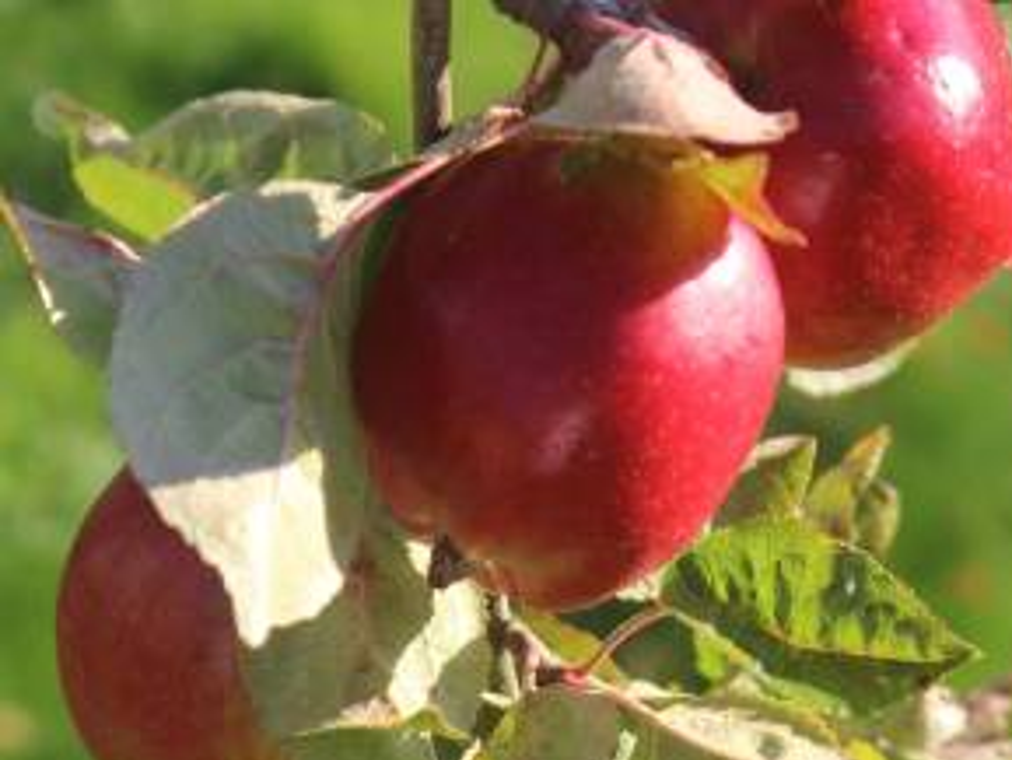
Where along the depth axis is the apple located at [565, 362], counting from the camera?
About 67.5 cm.
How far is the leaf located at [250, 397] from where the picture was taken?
About 65.0 cm.
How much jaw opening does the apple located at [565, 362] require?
About 7.1 cm.
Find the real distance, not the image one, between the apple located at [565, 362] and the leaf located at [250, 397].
About 5.3 cm.
